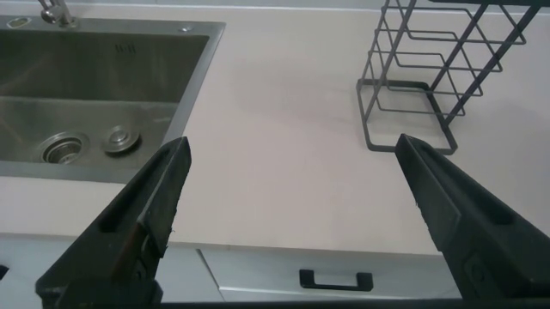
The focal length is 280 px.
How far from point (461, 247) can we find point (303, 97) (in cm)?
39.0

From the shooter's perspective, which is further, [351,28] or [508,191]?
[351,28]

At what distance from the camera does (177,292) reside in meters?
0.55

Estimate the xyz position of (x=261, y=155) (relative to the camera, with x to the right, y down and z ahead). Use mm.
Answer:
(-17, -3, 377)

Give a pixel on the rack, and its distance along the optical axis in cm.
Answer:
(430,51), 55.1 cm

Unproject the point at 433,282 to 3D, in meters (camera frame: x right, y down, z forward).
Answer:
(0.243, 0.191, 0.422)

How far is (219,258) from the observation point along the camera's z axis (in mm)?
358

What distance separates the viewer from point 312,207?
331mm

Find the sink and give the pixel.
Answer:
[103, 86]

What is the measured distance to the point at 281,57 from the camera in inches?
20.82

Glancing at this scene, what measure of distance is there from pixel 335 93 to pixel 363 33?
9.03 inches

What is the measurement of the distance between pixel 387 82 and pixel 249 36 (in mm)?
296

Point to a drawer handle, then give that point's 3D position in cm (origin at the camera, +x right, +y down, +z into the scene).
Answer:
(335,279), at (9.2, 18.4, 42.1)

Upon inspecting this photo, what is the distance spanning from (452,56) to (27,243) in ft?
1.98

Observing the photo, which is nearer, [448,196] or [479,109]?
[448,196]

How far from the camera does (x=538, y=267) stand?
0.210ft

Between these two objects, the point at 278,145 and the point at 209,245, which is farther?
the point at 278,145

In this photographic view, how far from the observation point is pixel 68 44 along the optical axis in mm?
620

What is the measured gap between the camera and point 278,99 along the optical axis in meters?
0.45

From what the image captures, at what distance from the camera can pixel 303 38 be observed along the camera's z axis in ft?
1.90
